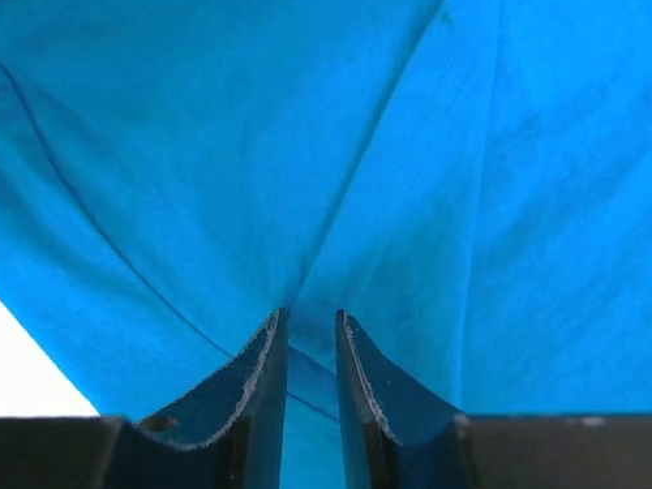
distance from the blue cloth seen at 227,112 to point 350,253 is roughly 5.8 centimeters
The blue cloth seen at 227,112 lies at roughly 15.7 centimeters from the camera.
The depth of point 350,253 is 16.0 centimeters.
From the viewpoint of this photo, point 30,399 is 15.5 centimeters away.
